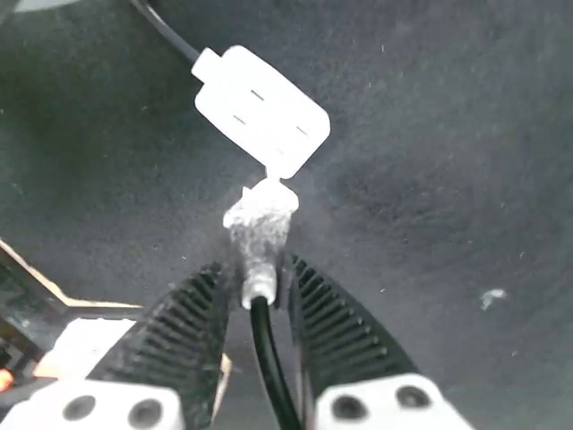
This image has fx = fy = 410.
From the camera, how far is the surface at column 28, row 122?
18.6 cm
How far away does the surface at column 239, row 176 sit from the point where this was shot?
19.2 cm
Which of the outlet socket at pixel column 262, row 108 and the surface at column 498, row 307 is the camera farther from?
the surface at column 498, row 307
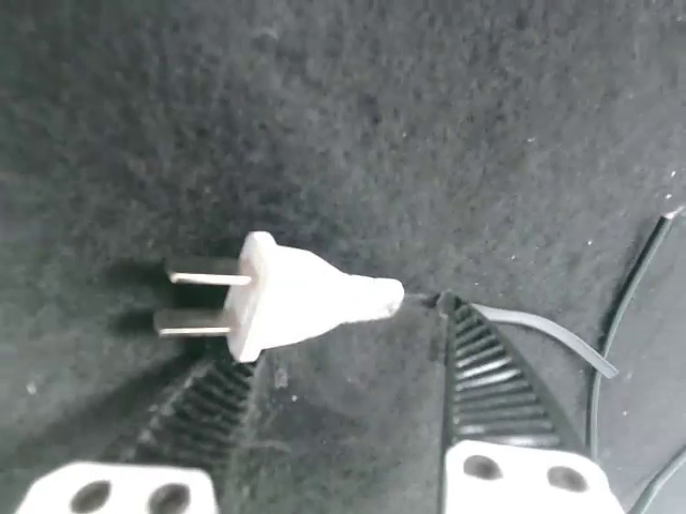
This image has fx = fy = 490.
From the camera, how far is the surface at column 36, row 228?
8.4 cm
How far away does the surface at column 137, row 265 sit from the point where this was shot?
9.4 cm
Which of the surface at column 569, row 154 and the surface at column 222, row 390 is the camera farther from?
the surface at column 569, row 154
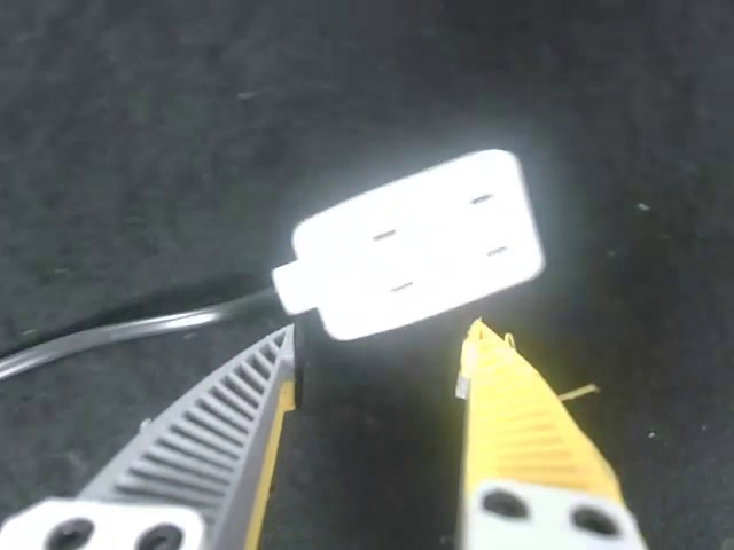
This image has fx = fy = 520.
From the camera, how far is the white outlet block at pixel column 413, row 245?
12.0 cm
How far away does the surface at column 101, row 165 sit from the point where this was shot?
13.0 cm
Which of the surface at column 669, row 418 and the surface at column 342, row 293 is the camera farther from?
the surface at column 669, row 418
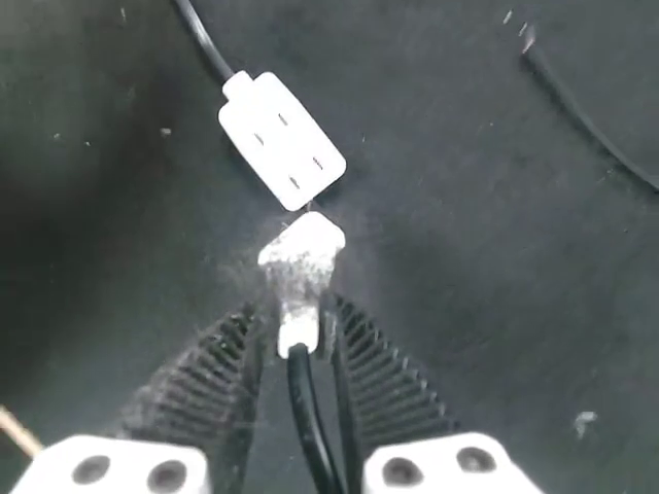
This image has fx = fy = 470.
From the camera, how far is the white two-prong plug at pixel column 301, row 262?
11.5 cm
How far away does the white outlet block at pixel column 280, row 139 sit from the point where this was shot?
18.7 cm
